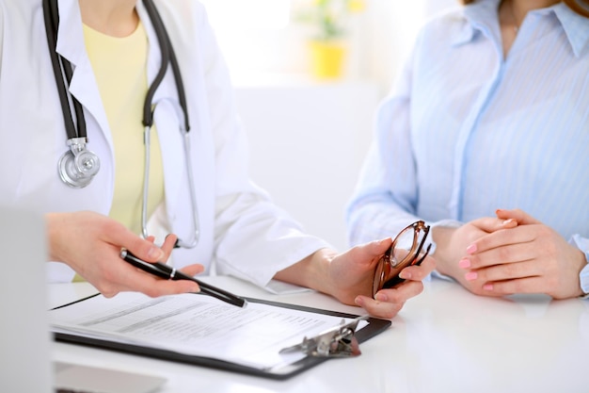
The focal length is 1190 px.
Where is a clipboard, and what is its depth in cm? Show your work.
Pixel: (230, 366)
Edge pixels: (58, 340), (386, 329)
Span in the image = sqrt((386 - 58)^2 + (340 - 329)^2) = 328 px
True span ≈ 28.9 cm
Distance = focal length * true span / span in the image = 1190 * 28.9 / 328 = 104.9 cm
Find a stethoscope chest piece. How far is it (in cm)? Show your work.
Pixel: (78, 164)
Edge pixels: (76, 188), (80, 138)
Span in the image = sqrt((80 - 76)^2 + (188 - 138)^2) = 50 px
True span ≈ 5.6 cm
Distance = focal length * true span / span in the image = 1190 * 5.6 / 50 = 133.3 cm
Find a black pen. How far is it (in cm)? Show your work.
Pixel: (180, 275)
Edge pixels: (120, 253), (246, 303)
Span in the image = sqrt((246 - 120)^2 + (303 - 253)^2) = 136 px
True span ≈ 12.5 cm
Distance = focal length * true span / span in the image = 1190 * 12.5 / 136 = 109.4 cm
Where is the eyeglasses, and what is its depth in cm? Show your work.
Pixel: (401, 255)
Edge pixels: (373, 296), (425, 225)
Span in the image = sqrt((425 - 373)^2 + (296 - 225)^2) = 88 px
True span ≈ 8.9 cm
Distance = focal length * true span / span in the image = 1190 * 8.9 / 88 = 120.4 cm
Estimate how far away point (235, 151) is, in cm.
153.8
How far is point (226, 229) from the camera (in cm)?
151.8
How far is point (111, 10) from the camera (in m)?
1.460
